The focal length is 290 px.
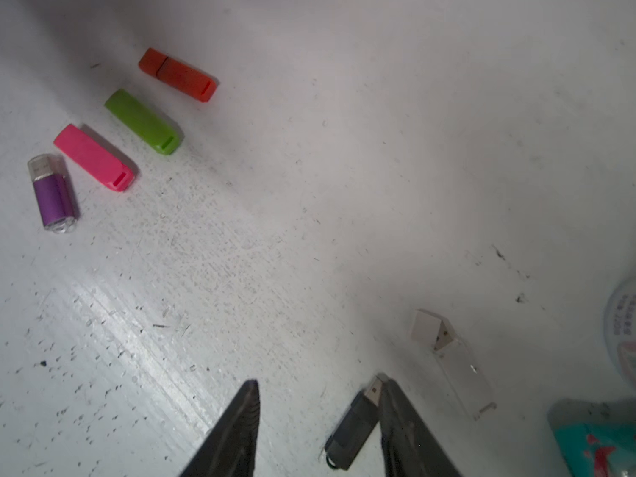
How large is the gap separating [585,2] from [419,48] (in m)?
0.145

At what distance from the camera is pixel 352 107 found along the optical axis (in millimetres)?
208

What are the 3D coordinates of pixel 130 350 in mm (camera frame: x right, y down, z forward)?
(-116, 65, 178)

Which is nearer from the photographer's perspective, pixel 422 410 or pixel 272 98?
pixel 422 410

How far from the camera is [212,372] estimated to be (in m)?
0.176

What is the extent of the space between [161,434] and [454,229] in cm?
21.8

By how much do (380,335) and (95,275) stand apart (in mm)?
187

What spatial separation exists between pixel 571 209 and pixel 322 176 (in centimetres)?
17.4

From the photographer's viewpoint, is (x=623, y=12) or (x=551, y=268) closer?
(x=551, y=268)

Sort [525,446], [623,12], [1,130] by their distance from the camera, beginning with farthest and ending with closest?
[623,12]
[1,130]
[525,446]

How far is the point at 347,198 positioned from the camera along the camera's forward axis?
19.6 centimetres

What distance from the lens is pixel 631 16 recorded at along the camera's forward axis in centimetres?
22.5

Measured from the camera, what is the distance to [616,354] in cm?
17.6

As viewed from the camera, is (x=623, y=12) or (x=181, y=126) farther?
(x=623, y=12)

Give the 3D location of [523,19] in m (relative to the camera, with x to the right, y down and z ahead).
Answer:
(0.163, -0.163, 0.223)

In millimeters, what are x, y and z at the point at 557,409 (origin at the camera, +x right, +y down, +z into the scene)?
(145, 96, 174)

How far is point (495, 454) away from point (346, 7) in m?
0.306

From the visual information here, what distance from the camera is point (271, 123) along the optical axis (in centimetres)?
20.5

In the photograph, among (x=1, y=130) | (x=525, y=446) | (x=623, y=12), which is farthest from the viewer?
(x=623, y=12)

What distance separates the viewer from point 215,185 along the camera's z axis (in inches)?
7.74

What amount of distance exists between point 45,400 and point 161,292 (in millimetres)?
86

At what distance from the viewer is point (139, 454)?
0.553 feet

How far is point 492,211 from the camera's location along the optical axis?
0.641 ft
